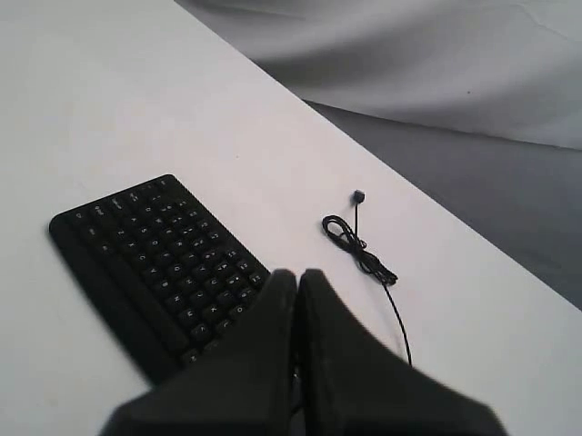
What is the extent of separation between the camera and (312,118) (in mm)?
754

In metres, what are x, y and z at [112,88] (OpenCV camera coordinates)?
(-0.259, -0.163, 0.657)

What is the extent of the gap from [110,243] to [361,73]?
712mm

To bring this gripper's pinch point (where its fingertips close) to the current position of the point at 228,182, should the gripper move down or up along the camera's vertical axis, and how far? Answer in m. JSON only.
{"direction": "up", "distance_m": 0.057}

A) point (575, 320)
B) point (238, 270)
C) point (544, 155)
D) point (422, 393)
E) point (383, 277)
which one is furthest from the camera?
point (544, 155)

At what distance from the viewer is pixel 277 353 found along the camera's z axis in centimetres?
7.4

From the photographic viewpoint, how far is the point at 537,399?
0.46m

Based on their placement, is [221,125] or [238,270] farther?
[221,125]

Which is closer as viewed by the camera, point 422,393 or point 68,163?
point 422,393

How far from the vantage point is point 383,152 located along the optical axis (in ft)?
3.26

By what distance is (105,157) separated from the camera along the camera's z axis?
54.9 centimetres

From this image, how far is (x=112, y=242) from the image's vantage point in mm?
438

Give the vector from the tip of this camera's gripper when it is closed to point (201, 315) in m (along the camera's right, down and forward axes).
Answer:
(-0.081, 0.070, 0.282)

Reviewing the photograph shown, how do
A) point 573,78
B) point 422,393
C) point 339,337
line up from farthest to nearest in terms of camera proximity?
1. point 573,78
2. point 339,337
3. point 422,393

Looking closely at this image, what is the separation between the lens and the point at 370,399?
0.06 metres

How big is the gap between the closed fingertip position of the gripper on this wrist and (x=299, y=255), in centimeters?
39.8

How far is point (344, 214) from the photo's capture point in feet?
1.94

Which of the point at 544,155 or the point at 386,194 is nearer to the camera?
the point at 386,194

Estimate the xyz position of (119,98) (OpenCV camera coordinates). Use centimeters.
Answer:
(-24.5, -14.6, 64.6)

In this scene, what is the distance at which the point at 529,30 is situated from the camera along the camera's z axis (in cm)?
75.9

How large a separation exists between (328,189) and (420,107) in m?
0.40

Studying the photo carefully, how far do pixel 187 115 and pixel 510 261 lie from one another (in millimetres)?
499

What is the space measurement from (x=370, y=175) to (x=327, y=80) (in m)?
0.43

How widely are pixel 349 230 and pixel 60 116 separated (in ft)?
1.30

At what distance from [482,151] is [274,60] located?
20.44 inches

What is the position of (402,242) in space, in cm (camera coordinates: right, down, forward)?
(14.5, 5.6, 58.1)

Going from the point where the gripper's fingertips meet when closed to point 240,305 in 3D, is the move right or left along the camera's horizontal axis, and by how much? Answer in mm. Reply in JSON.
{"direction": "left", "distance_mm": 48}
